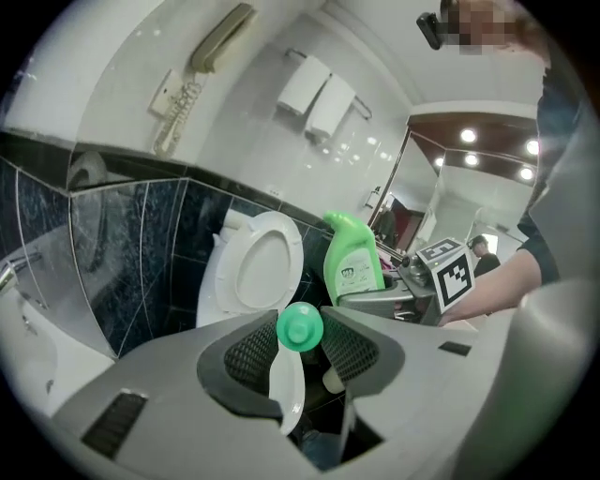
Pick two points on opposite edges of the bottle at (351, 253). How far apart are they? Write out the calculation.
True size ≈ 7.3 cm
Edge pixels: (324, 260), (376, 248)
Apparent size = √((376 − 324)² + (260 − 248)²) = 53 px
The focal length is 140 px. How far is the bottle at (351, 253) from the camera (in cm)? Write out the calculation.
Depth = focal length × true size ÷ apparent size = 140 × 7.3 ÷ 53 = 19.3 cm
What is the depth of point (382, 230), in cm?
110.7
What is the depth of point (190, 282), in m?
0.709
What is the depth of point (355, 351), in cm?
6.5
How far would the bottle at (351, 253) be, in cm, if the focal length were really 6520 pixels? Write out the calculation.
Depth = focal length × true size ÷ apparent size = 6520 × 7.3 ÷ 53 = 898.0 cm
